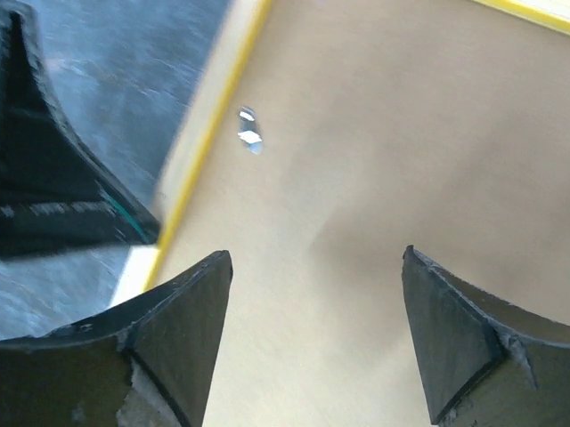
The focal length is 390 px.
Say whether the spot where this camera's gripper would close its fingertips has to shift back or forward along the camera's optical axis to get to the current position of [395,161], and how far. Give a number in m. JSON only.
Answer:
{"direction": "forward", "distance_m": 0.037}

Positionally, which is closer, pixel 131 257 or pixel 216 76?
pixel 216 76

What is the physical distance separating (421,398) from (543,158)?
5.09 inches

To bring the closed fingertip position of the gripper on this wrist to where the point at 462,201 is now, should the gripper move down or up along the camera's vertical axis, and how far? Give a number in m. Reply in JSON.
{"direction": "up", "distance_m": 0.023}

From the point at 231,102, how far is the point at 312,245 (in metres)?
0.09

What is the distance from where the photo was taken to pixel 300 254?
0.21m

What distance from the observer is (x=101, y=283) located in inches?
10.43

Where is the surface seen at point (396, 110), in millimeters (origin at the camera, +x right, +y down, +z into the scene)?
(55, -50, 184)

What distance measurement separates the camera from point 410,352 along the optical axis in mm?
189

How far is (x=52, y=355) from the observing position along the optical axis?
0.05 m

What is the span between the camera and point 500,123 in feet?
0.55

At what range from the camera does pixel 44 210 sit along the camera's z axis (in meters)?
0.17

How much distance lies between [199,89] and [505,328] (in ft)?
0.65

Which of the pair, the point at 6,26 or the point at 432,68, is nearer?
the point at 6,26

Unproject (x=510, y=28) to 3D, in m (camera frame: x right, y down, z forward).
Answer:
(0.100, -0.083, 0.162)

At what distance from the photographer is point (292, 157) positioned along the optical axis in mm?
204

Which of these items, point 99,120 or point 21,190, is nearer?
point 21,190

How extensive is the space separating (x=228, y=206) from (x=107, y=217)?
6.1cm

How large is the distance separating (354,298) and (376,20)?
140 millimetres

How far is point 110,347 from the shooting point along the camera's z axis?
0.222 ft

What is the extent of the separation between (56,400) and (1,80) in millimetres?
133

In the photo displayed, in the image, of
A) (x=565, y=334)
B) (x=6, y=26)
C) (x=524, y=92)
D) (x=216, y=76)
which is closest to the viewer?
(x=565, y=334)

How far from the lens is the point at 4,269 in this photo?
0.30 metres

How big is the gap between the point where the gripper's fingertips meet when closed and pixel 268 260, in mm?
68

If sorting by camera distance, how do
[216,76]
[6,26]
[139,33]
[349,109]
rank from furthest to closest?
[139,33], [216,76], [349,109], [6,26]

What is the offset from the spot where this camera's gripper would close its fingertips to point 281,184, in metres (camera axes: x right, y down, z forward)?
(-0.013, -0.033, 0.058)

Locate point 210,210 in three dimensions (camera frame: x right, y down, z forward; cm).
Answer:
(-4.2, -0.2, 22.7)
